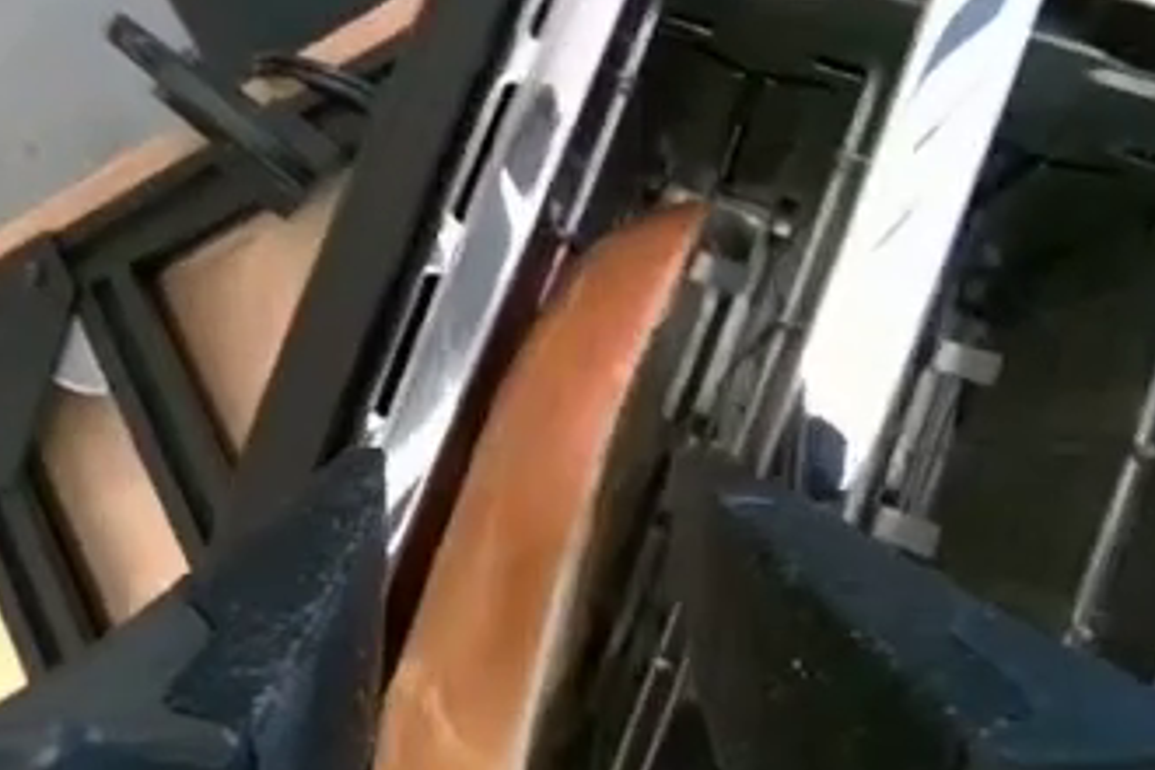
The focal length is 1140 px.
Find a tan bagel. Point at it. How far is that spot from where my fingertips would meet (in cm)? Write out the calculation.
Where the fingertips would meet: at (525, 489), depth ≈ 11.0 cm
Tan bagel: at (491, 628), depth ≈ 13.0 cm
Forward = object depth - fingertip depth = 13.0 - 11.0 = 2.0 cm
Right of the fingertips ≈ -0.2 cm
Down from the fingertips ≈ 2.0 cm
Total distance = sqrt(forward^2 + right^2 + down^2) = sqrt(2.0^2 + (-0.2)^2 + 2.0^2) = 2.8 cm
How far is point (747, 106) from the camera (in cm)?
15.2
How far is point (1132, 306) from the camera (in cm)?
13.8
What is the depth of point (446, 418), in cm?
14.0
